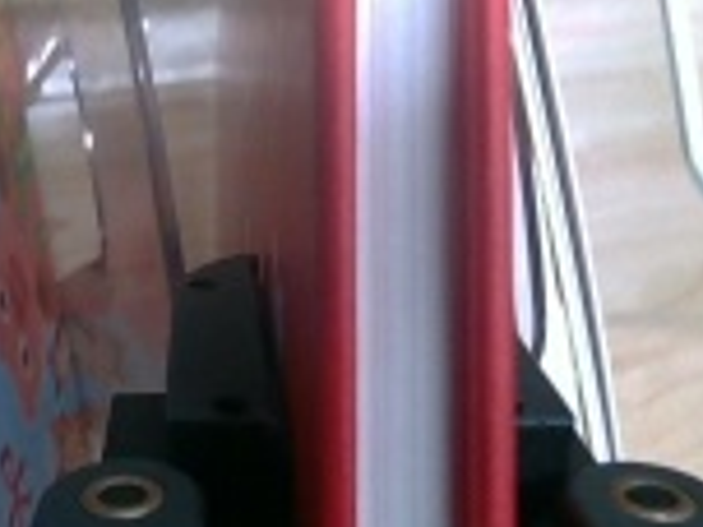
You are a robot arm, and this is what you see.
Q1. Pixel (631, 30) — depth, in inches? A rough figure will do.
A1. Maybe 16 in.

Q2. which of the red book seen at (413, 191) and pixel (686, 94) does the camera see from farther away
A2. Looks like pixel (686, 94).

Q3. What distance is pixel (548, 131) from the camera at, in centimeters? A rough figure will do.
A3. Roughly 23 cm from the viewpoint.

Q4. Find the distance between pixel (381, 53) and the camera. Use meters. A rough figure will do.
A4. It's roughly 0.07 m from the lens.

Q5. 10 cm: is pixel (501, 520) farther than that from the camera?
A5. no

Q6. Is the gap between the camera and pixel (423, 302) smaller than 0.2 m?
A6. yes

